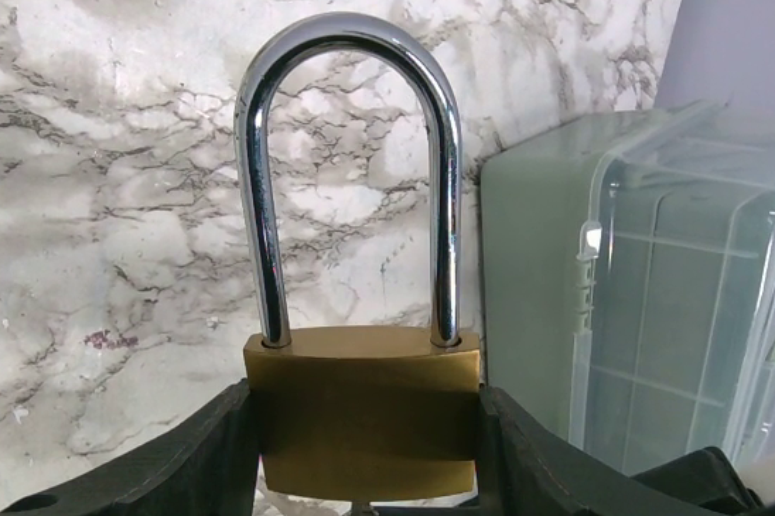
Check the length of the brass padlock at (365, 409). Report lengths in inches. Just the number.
4.5
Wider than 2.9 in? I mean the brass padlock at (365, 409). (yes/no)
No.
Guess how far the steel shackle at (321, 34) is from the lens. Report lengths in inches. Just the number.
4.0
